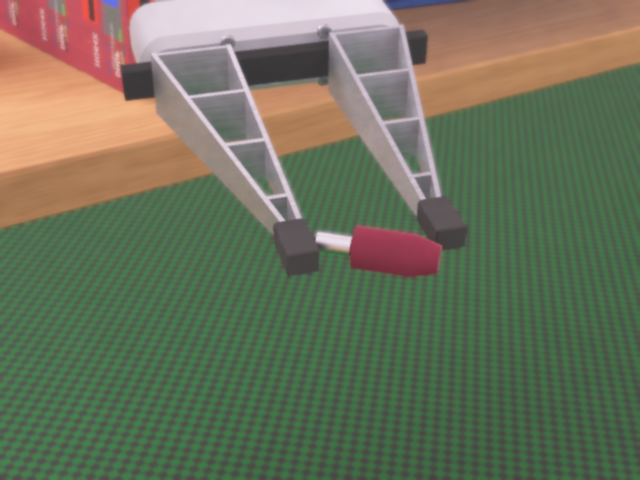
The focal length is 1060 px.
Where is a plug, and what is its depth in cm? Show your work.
Location: (384, 251)
Opposite edges: (315, 240), (439, 259)
Size in pixels = √((439 - 315)² + (259 - 240)²) = 125 px
Actual size ≈ 3.3 cm
Depth = focal length × actual size / size in pixels = 1060 × 3.3 / 125 = 28.0 cm
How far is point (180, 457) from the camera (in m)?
1.682
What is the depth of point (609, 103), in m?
3.242
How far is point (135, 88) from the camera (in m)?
0.354
